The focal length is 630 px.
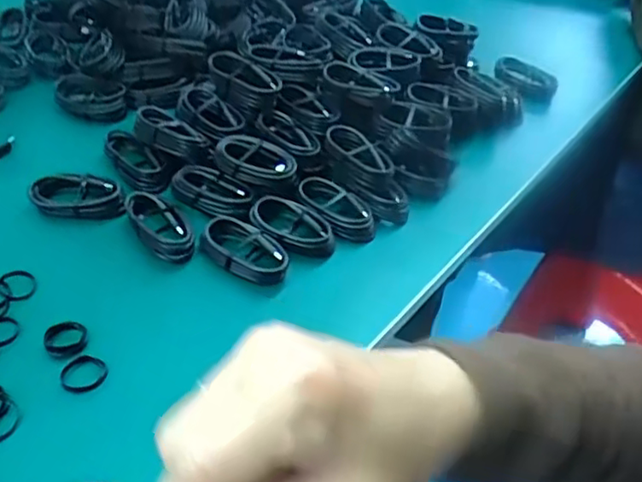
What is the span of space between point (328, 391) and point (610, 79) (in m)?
0.716

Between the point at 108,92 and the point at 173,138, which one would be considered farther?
the point at 108,92

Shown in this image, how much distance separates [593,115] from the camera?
739 millimetres

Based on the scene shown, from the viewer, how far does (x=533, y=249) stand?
3.203 feet

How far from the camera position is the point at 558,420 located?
24.7 cm

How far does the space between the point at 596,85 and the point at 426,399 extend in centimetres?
65.2

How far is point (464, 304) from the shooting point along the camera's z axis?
3.682 feet

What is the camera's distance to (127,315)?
1.451 feet

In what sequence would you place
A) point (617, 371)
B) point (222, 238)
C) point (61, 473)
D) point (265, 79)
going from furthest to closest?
point (265, 79) → point (222, 238) → point (61, 473) → point (617, 371)

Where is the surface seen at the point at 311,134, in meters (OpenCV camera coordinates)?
(-0.009, -0.094, 0.562)

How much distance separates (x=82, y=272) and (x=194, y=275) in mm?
81

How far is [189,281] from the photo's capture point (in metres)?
0.473

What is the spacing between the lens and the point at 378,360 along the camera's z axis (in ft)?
0.714

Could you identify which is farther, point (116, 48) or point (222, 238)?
point (116, 48)

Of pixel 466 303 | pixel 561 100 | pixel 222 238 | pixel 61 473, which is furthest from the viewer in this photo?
pixel 466 303

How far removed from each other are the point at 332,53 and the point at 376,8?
0.088 meters

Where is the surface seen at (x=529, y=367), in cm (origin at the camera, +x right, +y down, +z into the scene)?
(8.6, 5.2, 26.0)

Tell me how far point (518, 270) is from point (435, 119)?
50.3 centimetres

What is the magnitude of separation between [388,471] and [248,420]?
5.0 centimetres

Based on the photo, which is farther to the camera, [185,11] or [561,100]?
[561,100]

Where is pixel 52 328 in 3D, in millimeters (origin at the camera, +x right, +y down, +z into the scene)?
(-177, 58, 416)

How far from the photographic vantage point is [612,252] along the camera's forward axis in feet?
2.870

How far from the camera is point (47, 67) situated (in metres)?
0.625
